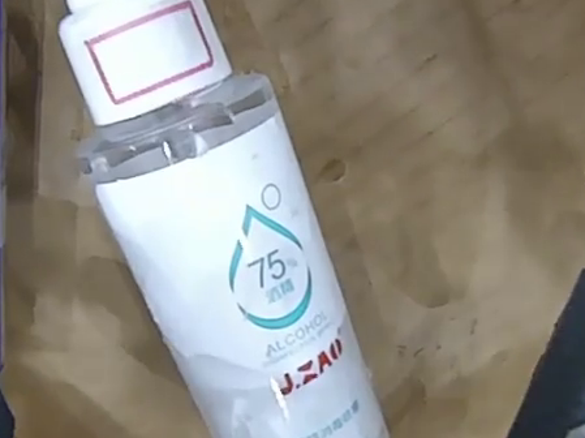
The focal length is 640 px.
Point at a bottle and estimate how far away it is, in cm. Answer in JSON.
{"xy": [193, 167], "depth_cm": 10.7}
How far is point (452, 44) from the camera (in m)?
0.13
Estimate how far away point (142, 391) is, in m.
0.17
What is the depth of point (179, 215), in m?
0.11
